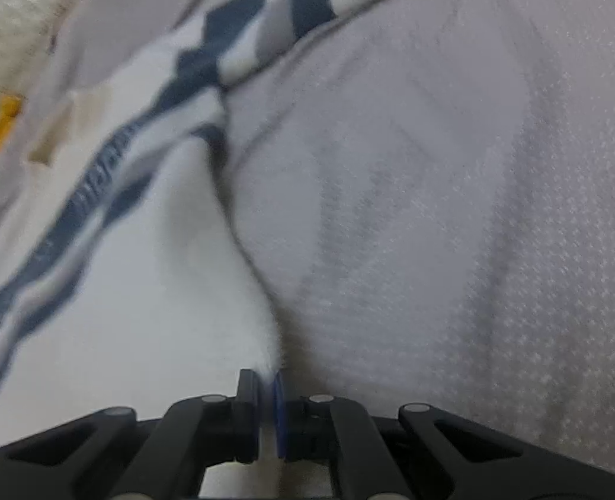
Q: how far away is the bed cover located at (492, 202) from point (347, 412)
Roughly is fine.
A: roughly 12 centimeters
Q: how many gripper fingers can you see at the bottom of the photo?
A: there are two gripper fingers.
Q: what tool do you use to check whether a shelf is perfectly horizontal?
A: a spirit level
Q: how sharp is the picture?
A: it's fairly soft and blurry, especially toward the top left.
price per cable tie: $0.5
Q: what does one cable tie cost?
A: $0.5 each
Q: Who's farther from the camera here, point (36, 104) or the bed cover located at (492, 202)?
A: point (36, 104)
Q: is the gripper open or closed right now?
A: it looks closed, or very nearly, with the two fingertips right next to each other.
